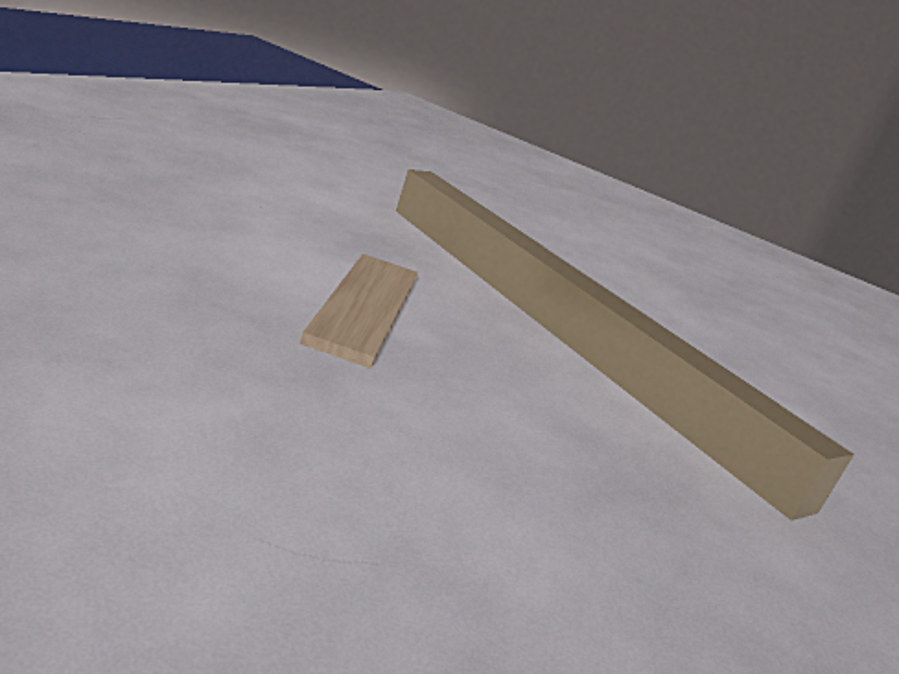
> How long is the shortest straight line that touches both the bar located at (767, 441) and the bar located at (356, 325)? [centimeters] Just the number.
3.7
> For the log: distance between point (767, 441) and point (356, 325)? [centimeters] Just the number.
12.6
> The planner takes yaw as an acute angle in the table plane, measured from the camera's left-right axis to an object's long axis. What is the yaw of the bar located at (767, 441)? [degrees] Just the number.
55
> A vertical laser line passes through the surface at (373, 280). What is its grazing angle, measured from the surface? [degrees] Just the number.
90
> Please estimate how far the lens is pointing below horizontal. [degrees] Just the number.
24
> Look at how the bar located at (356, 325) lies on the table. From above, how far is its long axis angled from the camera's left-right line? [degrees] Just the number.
82
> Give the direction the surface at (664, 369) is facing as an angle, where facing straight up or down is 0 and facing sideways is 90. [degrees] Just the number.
90
